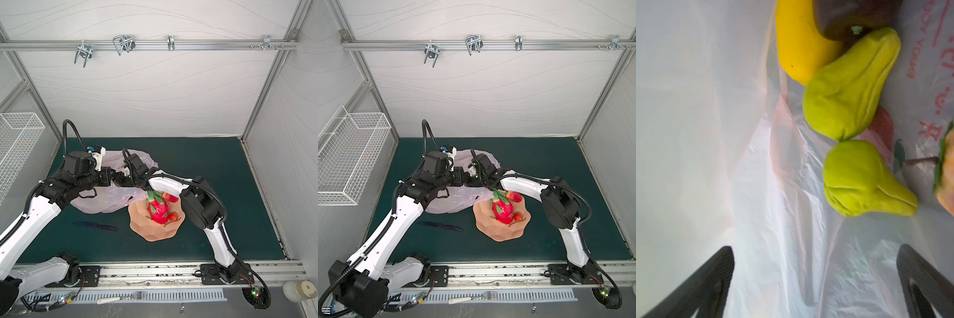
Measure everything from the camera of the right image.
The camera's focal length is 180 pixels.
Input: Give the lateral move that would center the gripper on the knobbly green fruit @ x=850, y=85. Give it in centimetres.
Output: Right: 2.7 cm
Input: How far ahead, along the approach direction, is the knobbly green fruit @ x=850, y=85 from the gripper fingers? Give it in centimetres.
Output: About 6.4 cm
